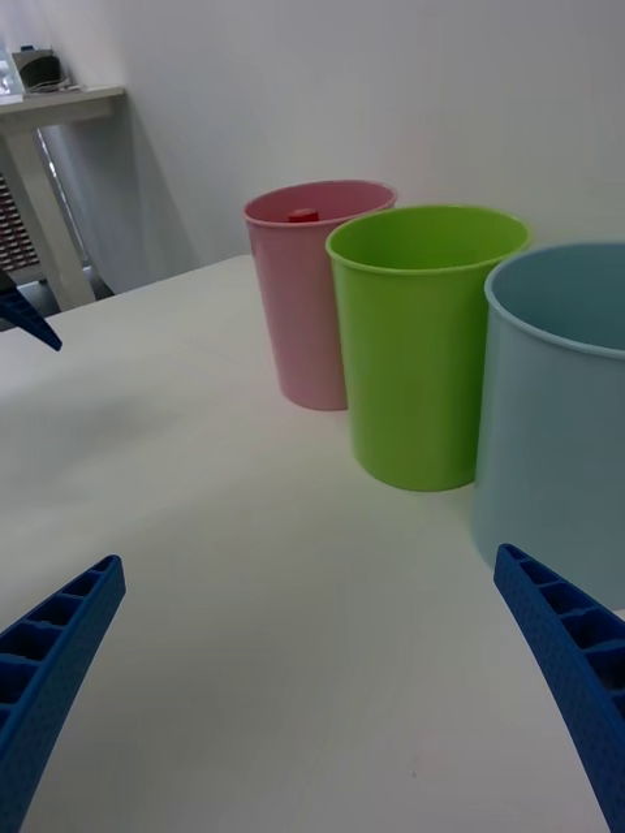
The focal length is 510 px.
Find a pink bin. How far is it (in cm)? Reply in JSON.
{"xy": [287, 238], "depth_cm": 48.8}
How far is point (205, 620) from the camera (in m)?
0.402
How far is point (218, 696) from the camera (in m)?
0.353
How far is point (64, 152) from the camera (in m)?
2.426
